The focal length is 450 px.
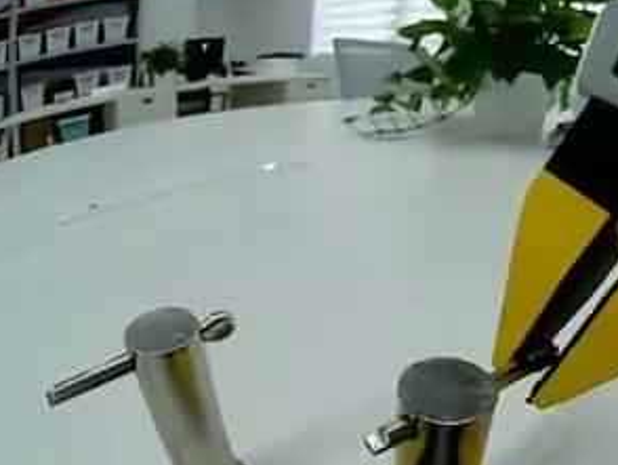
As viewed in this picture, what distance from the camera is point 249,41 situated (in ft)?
17.242

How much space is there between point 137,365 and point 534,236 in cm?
9.5

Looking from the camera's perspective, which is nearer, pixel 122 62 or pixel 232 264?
pixel 232 264

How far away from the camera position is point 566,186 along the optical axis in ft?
0.278

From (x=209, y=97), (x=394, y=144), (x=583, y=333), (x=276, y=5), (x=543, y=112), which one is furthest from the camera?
(x=276, y=5)

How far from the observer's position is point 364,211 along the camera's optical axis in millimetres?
363

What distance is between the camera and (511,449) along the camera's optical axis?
0.131m

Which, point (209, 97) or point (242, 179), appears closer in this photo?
point (242, 179)

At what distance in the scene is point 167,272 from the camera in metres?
0.275

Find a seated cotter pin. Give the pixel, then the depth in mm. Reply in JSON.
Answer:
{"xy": [95, 379], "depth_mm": 92}

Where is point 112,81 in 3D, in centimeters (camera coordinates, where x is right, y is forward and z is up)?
(-226.4, 445.8, 170.1)

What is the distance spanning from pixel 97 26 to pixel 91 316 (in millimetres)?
5161

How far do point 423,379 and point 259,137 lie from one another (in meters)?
0.653

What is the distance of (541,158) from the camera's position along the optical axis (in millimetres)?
592

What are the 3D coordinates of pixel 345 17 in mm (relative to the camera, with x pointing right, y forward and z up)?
(239, 3803, 1991)

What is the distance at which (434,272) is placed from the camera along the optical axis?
0.858 feet

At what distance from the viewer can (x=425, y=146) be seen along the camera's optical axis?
636mm

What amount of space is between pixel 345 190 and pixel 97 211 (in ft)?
0.799
